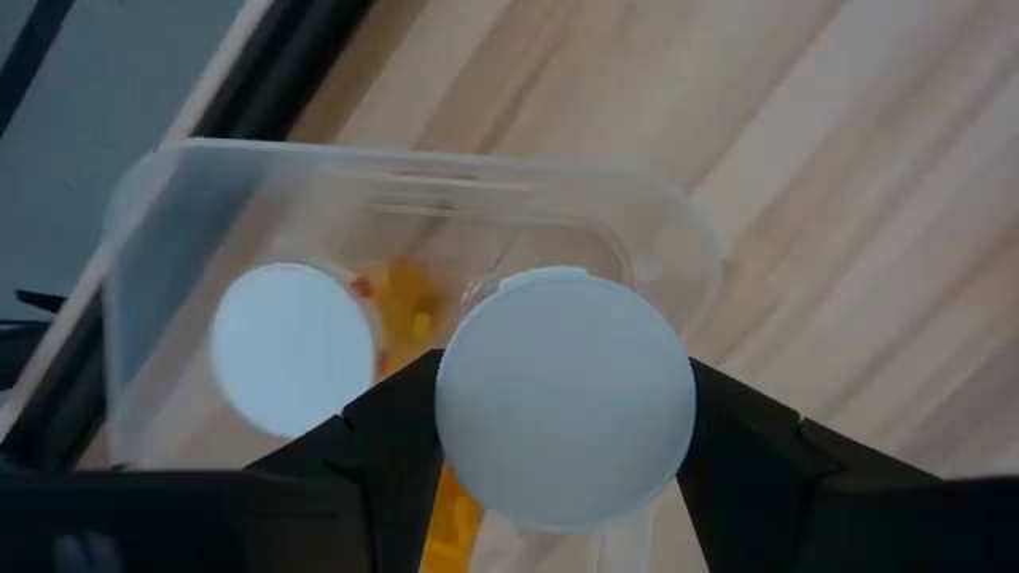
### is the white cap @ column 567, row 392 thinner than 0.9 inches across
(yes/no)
no

